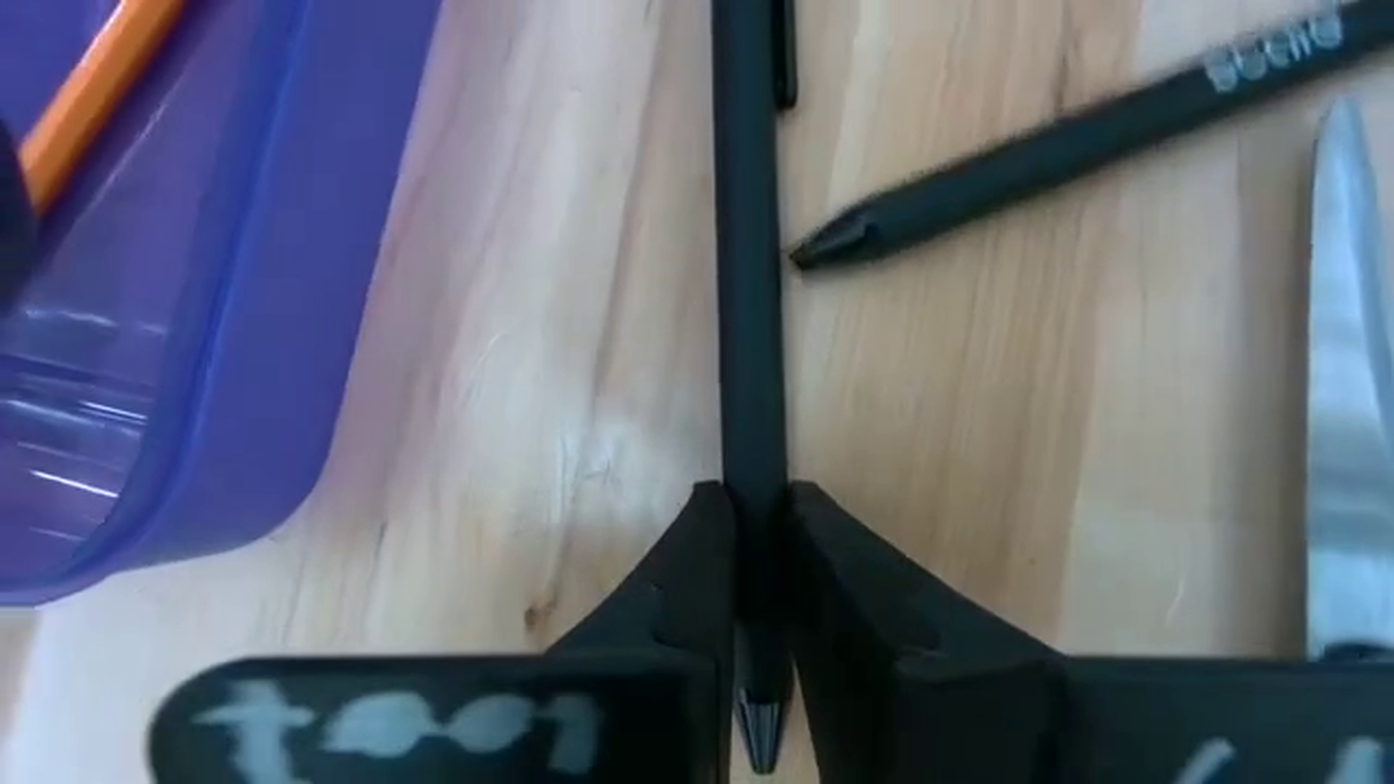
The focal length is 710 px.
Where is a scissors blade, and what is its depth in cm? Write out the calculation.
Location: (1340, 393)
Edges: (1349, 99), (1349, 645)
Span in the image = 645 - 99 = 546 px
Actual span ≈ 6.7 cm
Depth = focal length · actual span / span in the image = 710 · 6.7 / 546 = 8.7 cm
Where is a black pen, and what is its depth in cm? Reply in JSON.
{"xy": [748, 260], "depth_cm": 9.6}
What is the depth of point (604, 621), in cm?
6.5
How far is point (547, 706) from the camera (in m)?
0.035
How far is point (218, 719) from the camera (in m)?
0.035
